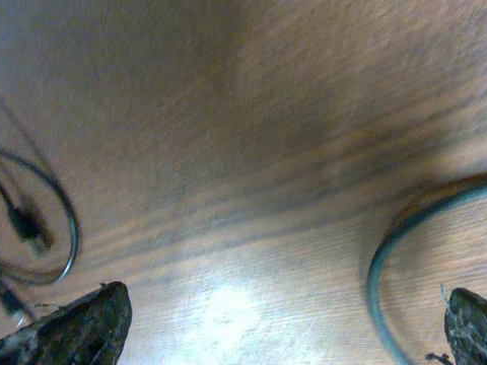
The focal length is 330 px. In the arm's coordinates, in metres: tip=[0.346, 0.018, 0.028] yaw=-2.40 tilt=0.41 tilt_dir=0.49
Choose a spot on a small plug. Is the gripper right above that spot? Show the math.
Small plug: pixel (22, 219)
Going straight down, the gripper lands at: (328, 244)
Offset right in the picture ≈ -0.203 m
Offset up in the picture ≈ -0.027 m (measured in the arm's xy plane; from this camera angle, the point appears above the landing spot)
Picture right, in the arm's axes = (cos(yaw), sin(yaw)) = (cos(-2.40), sin(-2.40)) = (-0.737, -0.675)
Picture up, in the arm's axes = (-sin(yaw), cos(yaw)) = (0.675, -0.737)
Move = offset right · picture right + offset up · picture up = -0.203 · (-0.737, -0.675) + (-0.027) · (0.675, -0.737) = (0.131, 0.157) m
New position = tip + move = (0.346, 0.018) + (0.131, 0.157) = (0.477, 0.175) m
Distance to move = √(0.131² + 0.157²) = 0.204 m
Lined up (within 0.02 m)? 0.204 ≥ 0.02, so no
